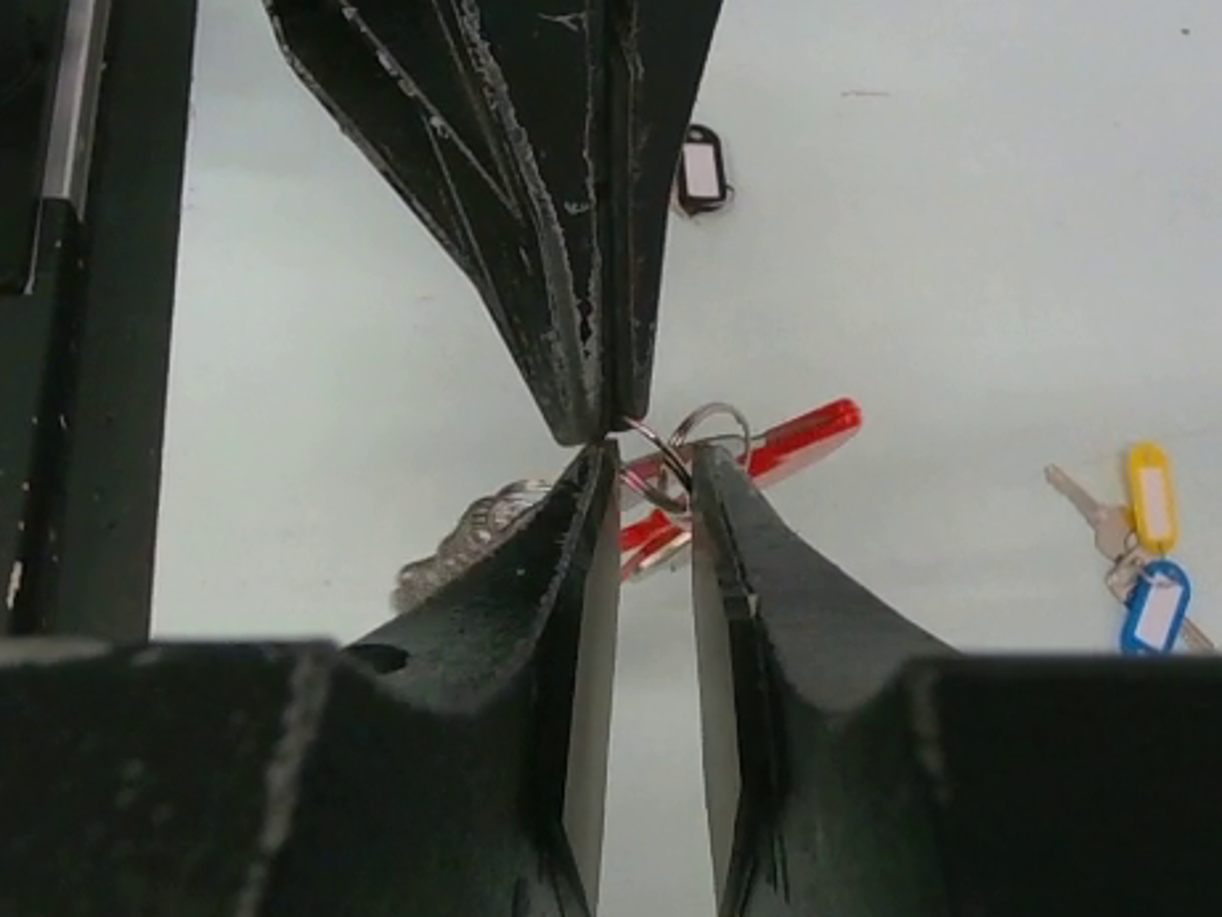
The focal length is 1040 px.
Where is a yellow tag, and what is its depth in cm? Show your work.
Location: (1146, 462)
Edges: (1144, 443), (1160, 553)
Apparent size = √((1160 - 1144)² + (553 - 443)²) = 111 px
Physical size ≈ 4.8 cm
Depth = focal length · physical size / apparent size = 1040 · 4.8 / 111 = 45.0 cm
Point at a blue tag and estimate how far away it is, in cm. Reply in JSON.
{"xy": [1159, 600], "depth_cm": 42.9}
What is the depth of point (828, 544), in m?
0.415
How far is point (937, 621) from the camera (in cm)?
41.1
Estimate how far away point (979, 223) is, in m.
0.500
